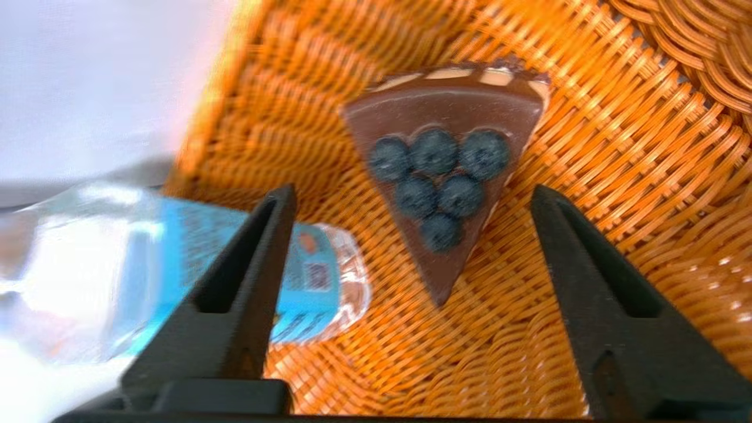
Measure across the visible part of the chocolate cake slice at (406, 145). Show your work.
True size ≈ 6.5 cm
Edge pixels: (342, 112), (499, 194)
Size in the image = √((499 - 342)² + (194 - 112)²) = 177 px
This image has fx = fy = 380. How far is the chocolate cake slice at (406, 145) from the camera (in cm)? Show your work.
Distance from the camera = focal length × true size / size in the image = 380 × 6.5 / 177 = 14.0 cm
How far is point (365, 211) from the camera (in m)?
0.226
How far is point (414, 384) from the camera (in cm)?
22.7
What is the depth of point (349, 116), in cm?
14.2
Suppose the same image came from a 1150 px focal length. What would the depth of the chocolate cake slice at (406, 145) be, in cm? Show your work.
Distance from the camera = focal length × true size / size in the image = 1150 × 6.5 / 177 = 42.2 cm
